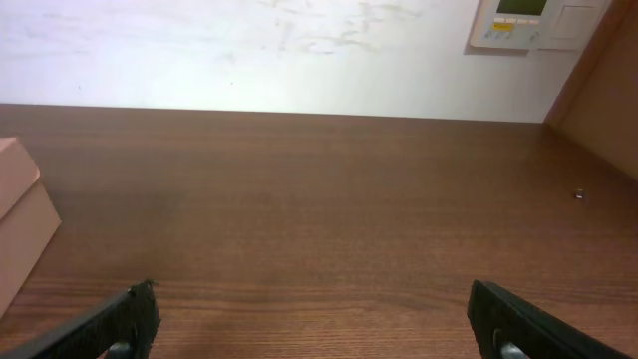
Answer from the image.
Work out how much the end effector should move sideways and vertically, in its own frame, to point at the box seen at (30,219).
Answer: left 259 mm and down 83 mm
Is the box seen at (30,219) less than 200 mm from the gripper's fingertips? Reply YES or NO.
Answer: NO
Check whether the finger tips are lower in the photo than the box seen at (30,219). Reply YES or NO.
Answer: YES
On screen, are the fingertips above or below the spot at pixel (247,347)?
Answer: above
